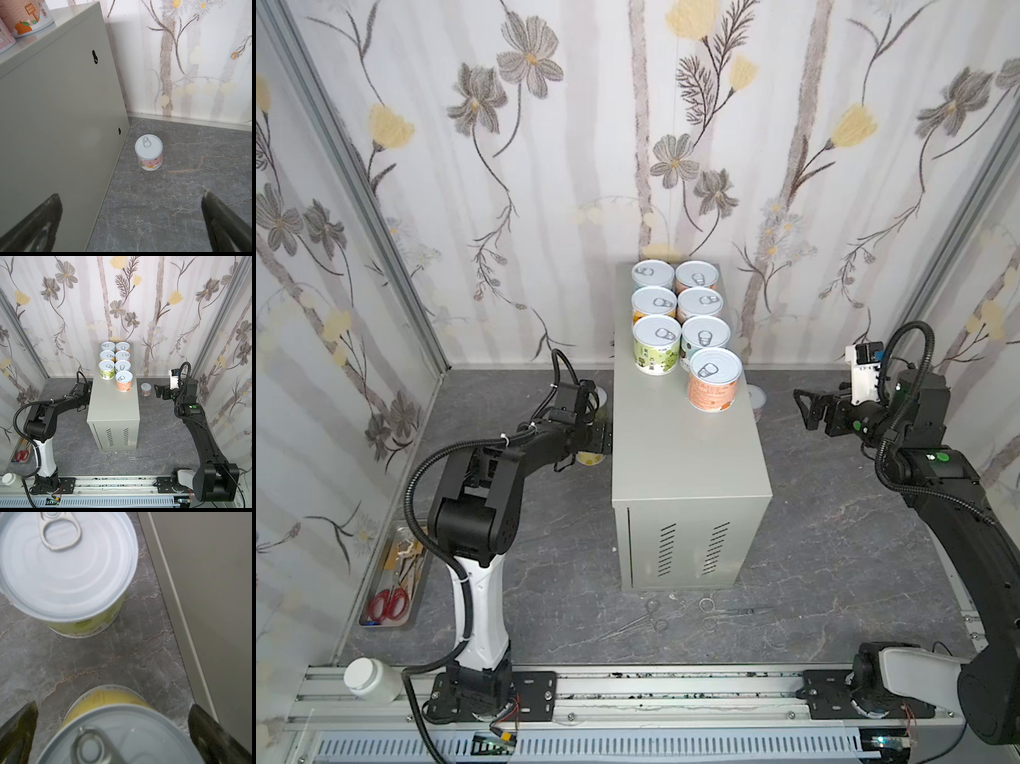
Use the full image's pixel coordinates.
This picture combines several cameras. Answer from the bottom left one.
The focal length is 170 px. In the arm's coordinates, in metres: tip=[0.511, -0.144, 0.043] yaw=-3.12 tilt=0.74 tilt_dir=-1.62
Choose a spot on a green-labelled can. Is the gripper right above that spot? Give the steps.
Green-labelled can: pixel (64, 553)
Spot straight below the gripper: (110, 711)
Error right in the image ≈ -0.025 m
Error up in the image ≈ 0.077 m
Image right, in the arm's axes = (cos(yaw), sin(yaw)) = (cos(-3.12), sin(-3.12)) = (-1.000, -0.022)
Image up, in the arm's axes = (-sin(yaw), cos(yaw)) = (0.022, -1.000)
Move = error right × image right + error up × image up = -0.025 × (-1.000, -0.022) + 0.077 × (0.022, -1.000) = (0.027, -0.076) m
Target = tip + move = (0.511, -0.144) + (0.027, -0.076) = (0.538, -0.220) m
Length of the move = √(0.027² + (-0.076)²) = 0.081 m
Lined up (within 0.02 m)? 0.081 ≥ 0.02, so no
